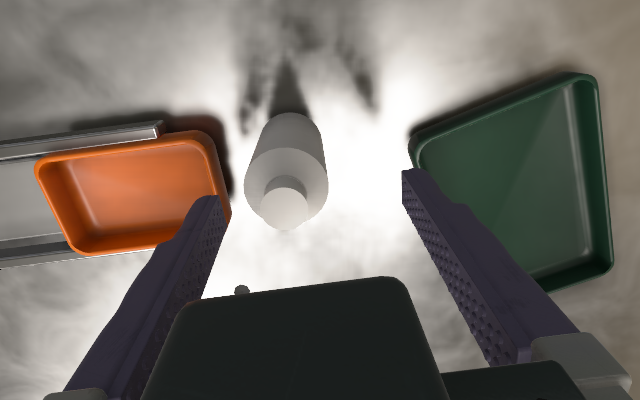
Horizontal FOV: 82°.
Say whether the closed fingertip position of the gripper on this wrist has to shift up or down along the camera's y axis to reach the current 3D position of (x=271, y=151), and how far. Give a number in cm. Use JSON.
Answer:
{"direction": "up", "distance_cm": 1.9}

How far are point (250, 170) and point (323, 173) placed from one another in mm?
30

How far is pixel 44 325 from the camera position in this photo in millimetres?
271

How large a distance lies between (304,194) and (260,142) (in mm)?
43

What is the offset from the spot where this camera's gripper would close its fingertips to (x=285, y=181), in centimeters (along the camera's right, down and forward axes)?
(-1.0, -0.7, -2.6)

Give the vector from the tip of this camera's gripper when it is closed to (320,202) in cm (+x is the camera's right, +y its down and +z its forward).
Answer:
(0.4, 0.2, -1.0)

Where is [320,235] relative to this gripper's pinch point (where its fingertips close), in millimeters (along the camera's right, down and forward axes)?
(4, 24, 79)

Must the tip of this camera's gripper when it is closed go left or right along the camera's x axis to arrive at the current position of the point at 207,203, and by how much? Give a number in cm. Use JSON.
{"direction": "left", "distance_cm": 4.4}

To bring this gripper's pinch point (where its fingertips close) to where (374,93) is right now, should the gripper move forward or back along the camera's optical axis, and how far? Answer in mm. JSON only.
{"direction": "forward", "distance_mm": 40}

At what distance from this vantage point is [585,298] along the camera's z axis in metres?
0.280

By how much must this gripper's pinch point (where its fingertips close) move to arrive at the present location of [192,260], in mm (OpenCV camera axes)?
(-39, 21, -45)

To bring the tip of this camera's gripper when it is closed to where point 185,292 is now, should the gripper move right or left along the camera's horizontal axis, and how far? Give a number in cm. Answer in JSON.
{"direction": "left", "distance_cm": 3.8}

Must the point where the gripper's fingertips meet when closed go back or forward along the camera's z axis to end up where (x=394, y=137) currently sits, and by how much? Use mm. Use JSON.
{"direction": "forward", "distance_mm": 51}

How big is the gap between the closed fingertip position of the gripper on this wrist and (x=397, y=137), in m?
0.080

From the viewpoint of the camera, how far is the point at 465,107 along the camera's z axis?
21.4 centimetres

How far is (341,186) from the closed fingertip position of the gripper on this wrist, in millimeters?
66

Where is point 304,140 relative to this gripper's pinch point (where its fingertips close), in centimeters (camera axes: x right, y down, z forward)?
(-0.3, -2.6, -0.4)

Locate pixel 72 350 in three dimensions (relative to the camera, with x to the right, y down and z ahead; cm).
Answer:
(-18.9, 11.5, 28.3)

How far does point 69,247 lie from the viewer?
22.2 centimetres

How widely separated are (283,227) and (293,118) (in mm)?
74
